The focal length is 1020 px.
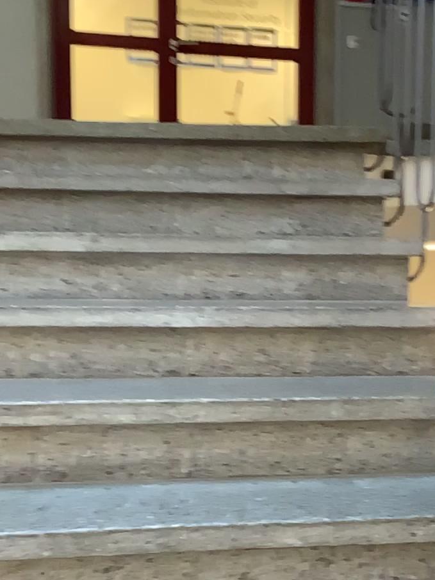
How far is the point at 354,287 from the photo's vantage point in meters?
2.54

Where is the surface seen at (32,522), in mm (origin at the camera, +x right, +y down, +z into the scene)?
(-319, 403, 1784)

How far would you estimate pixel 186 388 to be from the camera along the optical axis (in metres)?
2.13

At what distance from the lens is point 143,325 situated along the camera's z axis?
233 centimetres

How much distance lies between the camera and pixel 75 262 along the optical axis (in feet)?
8.39

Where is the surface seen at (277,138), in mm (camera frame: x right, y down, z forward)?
(190, -476, 3233)

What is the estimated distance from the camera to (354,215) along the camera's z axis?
9.29ft

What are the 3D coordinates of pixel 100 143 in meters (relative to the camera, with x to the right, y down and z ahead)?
(-0.35, -0.44, 3.16)

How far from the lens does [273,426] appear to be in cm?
203

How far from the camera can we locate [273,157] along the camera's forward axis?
10.2 feet

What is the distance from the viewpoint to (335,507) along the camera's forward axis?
1.87 m

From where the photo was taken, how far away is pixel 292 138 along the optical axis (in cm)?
323
